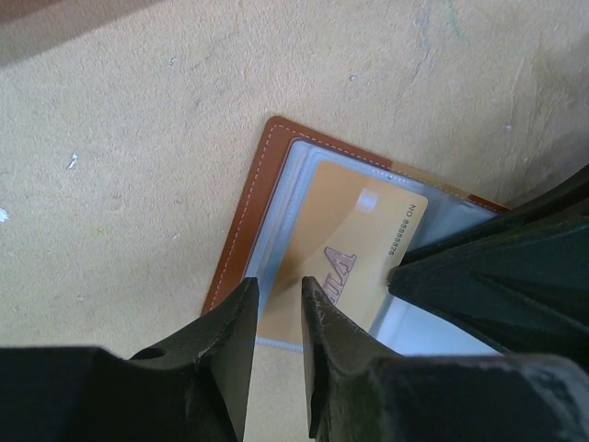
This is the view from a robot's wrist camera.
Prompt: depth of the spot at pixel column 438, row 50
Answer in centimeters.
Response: It's 15.0 centimeters away.

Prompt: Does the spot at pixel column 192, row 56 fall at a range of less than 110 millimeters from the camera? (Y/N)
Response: N

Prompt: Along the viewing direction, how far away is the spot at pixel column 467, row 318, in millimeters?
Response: That's 148 millimeters.

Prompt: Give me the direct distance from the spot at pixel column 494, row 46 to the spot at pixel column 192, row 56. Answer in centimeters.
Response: Best guess: 12.7 centimeters.

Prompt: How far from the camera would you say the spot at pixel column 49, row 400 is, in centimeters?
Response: Estimated at 3.0 centimeters.

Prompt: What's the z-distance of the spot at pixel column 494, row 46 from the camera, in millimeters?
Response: It's about 153 millimeters away.

